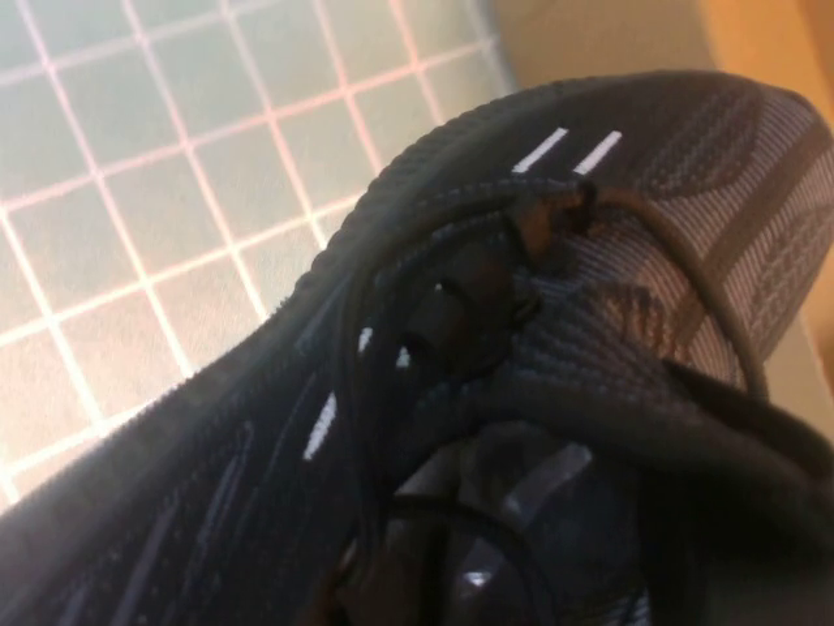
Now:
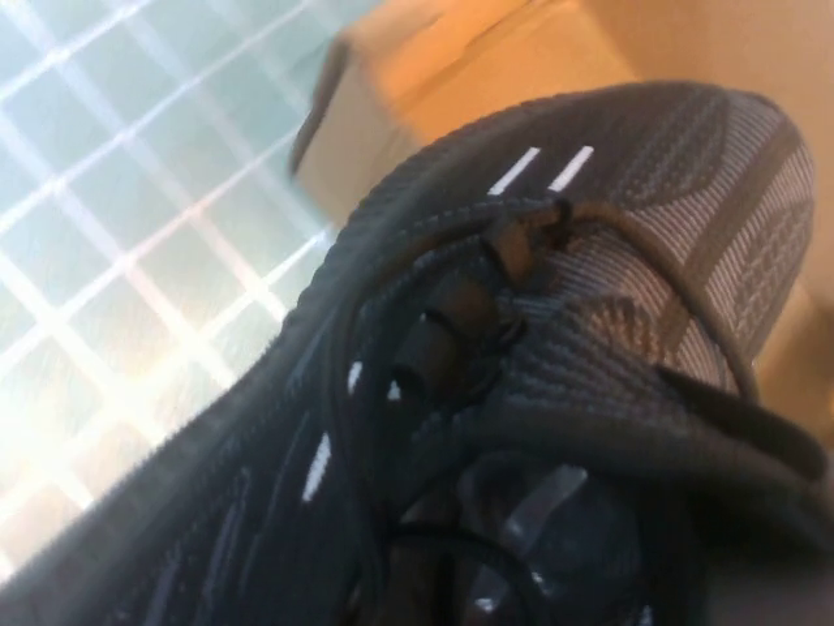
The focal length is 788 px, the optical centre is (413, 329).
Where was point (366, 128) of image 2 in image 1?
out of view
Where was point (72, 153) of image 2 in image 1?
out of view
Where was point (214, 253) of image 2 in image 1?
[386, 24]
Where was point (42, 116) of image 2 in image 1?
out of view
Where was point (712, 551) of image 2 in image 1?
on the gripper
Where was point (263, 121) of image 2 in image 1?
out of view
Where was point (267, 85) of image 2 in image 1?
out of view
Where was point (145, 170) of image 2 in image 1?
out of view
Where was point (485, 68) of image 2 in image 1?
out of view
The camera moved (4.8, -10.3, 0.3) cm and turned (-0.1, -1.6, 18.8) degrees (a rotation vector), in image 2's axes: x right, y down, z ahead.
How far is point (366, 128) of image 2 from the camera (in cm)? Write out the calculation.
In image 1: out of view, so can't triangulate
Depth by eye ≈ 29.4 cm
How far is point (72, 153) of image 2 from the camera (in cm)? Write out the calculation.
In image 1: out of view, so can't triangulate
Depth by eye ≈ 37.7 cm
